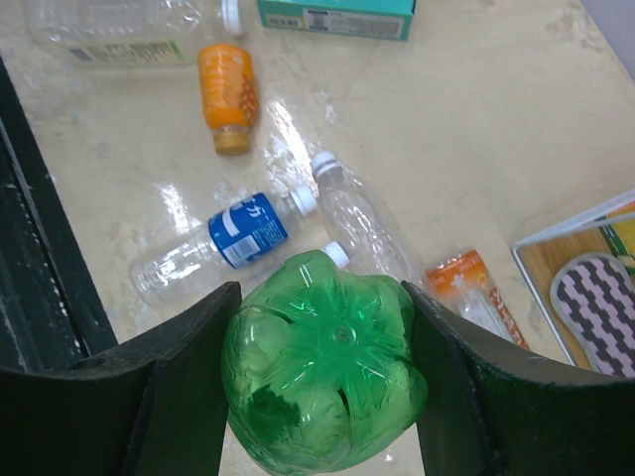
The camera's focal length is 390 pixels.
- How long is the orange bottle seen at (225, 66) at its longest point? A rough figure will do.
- About 5 inches
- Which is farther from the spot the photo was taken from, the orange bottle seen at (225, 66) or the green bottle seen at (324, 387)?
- The orange bottle
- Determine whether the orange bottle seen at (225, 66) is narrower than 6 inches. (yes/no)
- Yes
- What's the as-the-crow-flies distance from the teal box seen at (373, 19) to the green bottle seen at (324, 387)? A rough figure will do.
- About 19 inches
